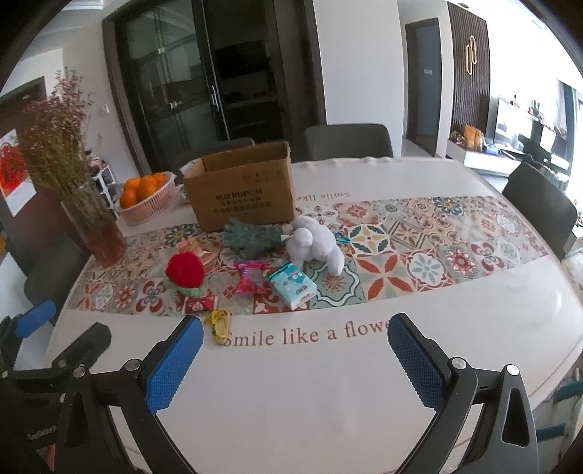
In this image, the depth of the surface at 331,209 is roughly 53 cm.
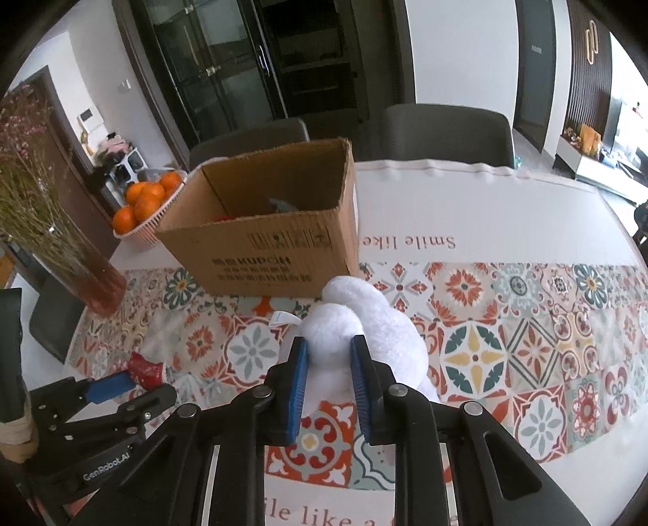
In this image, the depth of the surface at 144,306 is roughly 39 cm.
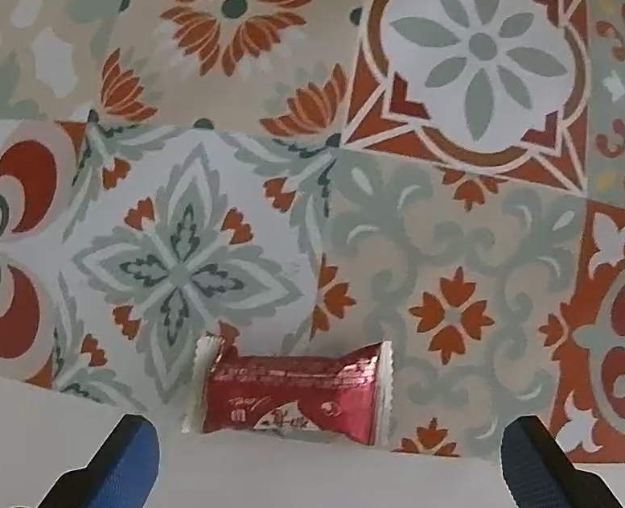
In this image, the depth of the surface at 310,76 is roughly 16 cm.
